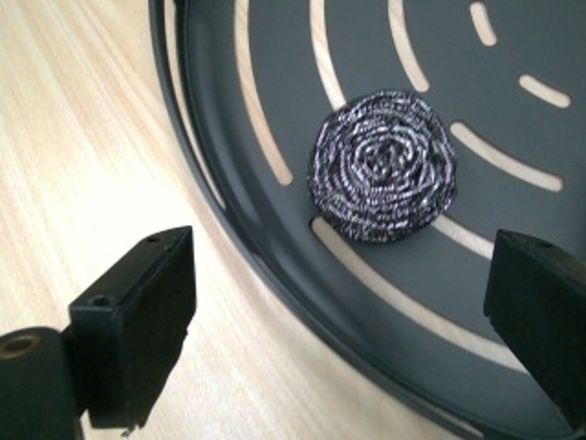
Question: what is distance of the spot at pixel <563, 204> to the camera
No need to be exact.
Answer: Around 7 in.

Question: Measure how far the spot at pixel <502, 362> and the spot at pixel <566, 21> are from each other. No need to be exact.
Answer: Roughly 6 in in a straight line.

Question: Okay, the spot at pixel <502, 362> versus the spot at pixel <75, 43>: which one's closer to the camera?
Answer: The closer one is the spot at pixel <502, 362>.

